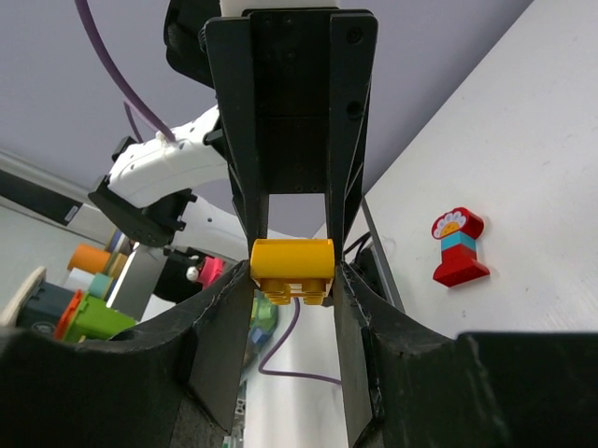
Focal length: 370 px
- Relative to the camera, is the spot at column 184, row 410 nearer than the spot at column 513, row 244? Return a boolean.
- true
- Relative to the camera, is the spot at column 438, row 351 nearer than the spot at column 455, row 250? Return a boolean.
- true
- Relative to the camera, is the spot at column 219, row 322 nearer than the spot at column 468, row 250? Return a boolean.
- true
- How far away does the spot at column 318, row 214 sit from the point where this was shot?
- 34.9 in
